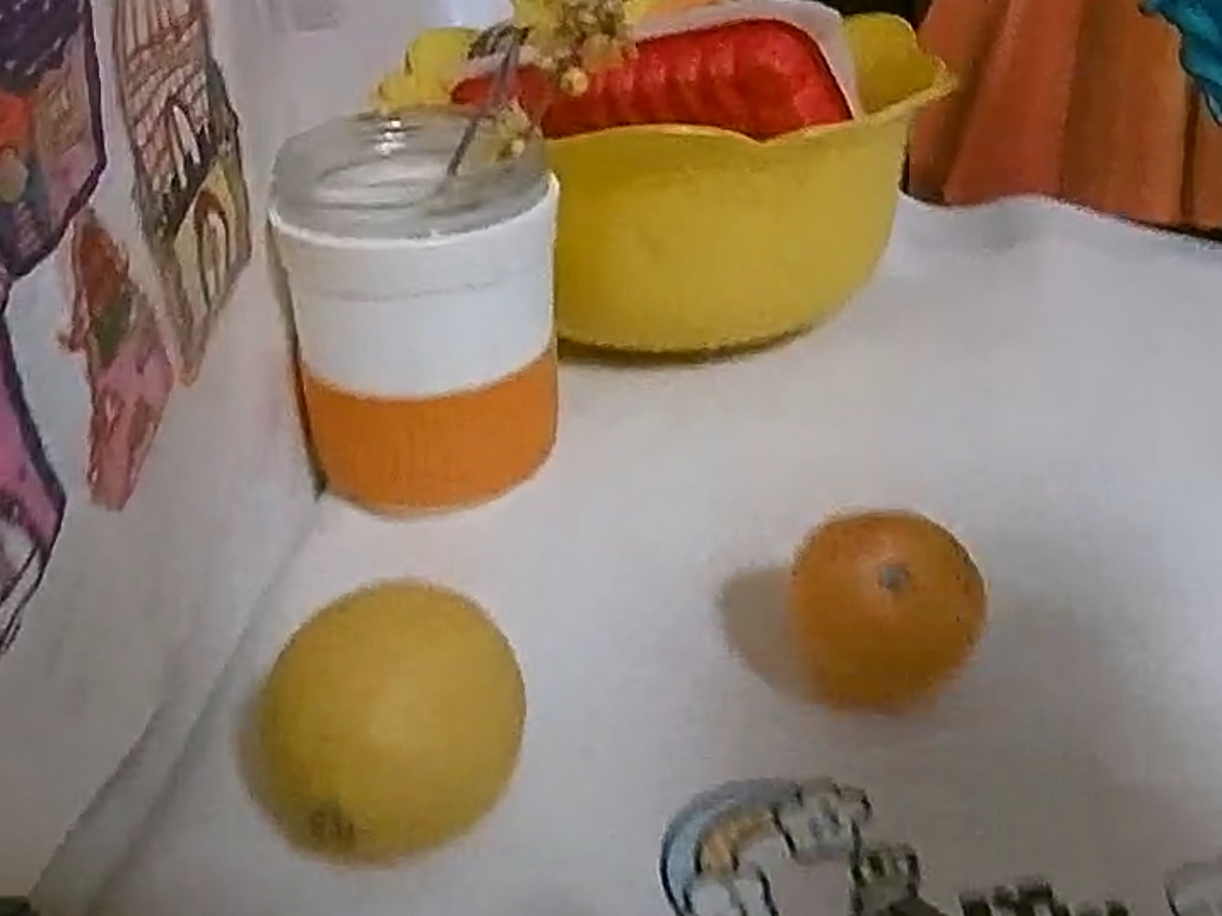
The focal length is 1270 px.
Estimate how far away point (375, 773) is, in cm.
24.8
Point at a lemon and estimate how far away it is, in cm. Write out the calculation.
Pixel: (392, 711)
Edge pixels: (389, 581), (389, 860)
Apparent size = 860 - 581 = 279 px
True size: about 5.8 cm
Distance from the camera = focal length * true size / apparent size = 1270 * 5.8 / 279 = 26.4 cm
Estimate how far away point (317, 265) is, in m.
0.337
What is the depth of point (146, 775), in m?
0.290
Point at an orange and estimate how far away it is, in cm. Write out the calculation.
Pixel: (886, 595)
Edge pixels: (887, 513), (887, 706)
Apparent size = 706 - 513 = 193 px
True size: about 4.5 cm
Distance from the camera = focal length * true size / apparent size = 1270 * 4.5 / 193 = 29.6 cm
